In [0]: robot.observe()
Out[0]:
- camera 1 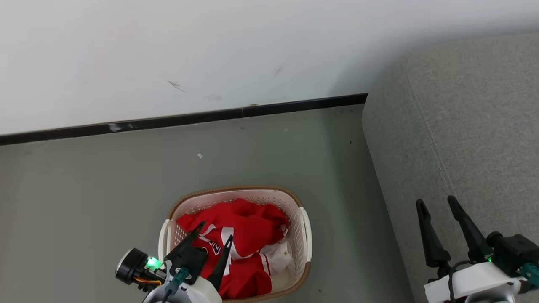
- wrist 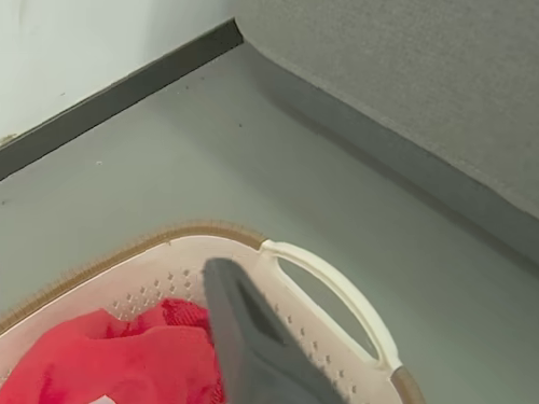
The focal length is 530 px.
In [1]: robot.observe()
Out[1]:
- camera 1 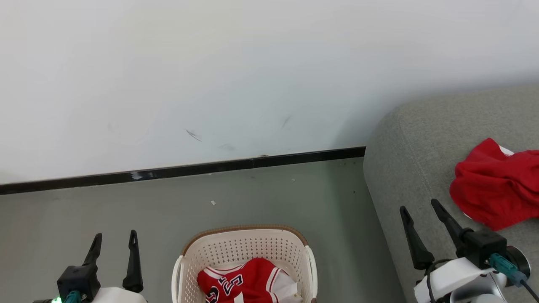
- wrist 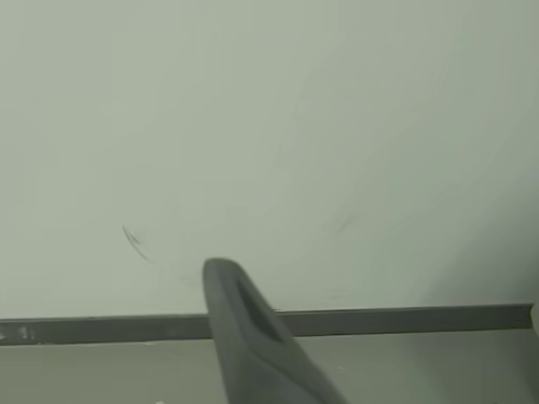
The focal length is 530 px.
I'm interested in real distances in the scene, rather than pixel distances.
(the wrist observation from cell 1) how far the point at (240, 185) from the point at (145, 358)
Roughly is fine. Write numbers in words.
Eleven inches.
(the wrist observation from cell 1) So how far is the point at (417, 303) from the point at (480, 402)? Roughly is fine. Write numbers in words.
Six inches.
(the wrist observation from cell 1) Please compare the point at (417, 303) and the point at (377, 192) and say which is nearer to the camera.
The point at (377, 192).
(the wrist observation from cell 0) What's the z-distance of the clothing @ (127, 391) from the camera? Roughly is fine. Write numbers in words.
Twelve inches.
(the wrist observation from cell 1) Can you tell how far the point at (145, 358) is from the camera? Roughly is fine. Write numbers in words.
Twenty-eight inches.
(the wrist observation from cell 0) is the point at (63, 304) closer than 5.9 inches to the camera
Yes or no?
No.
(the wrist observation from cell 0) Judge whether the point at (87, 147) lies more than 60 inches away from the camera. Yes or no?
No.
